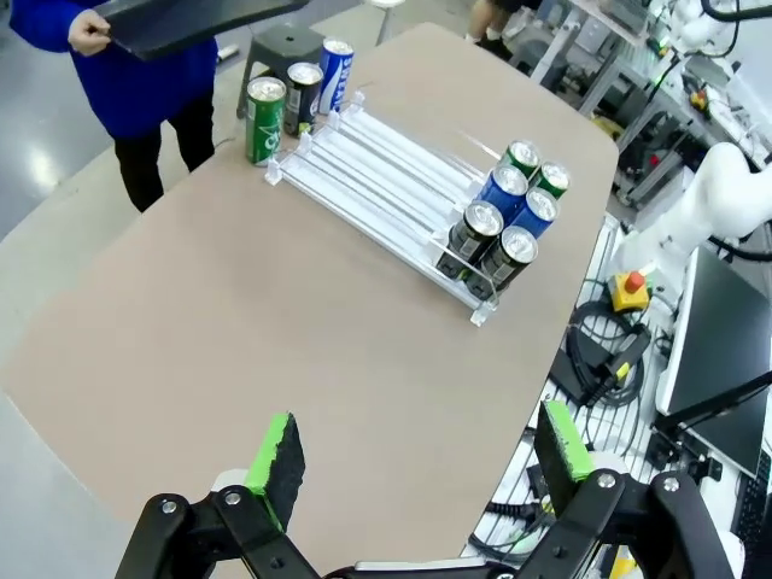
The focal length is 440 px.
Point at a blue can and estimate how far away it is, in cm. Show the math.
Pixel: (504, 189)
Opposite edges: (489, 179), (522, 202)
Size in the image = sqrt((522 - 489)^2 + (202 - 179)^2) = 40 px
Actual size: about 5.3 cm
Distance from the camera = focal length * actual size / size in the image = 440 * 5.3 / 40 = 58.3 cm
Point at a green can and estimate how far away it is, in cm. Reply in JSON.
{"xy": [267, 93], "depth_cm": 51.9}
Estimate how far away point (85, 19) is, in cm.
48.4
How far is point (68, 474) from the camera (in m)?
1.026
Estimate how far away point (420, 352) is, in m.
0.559
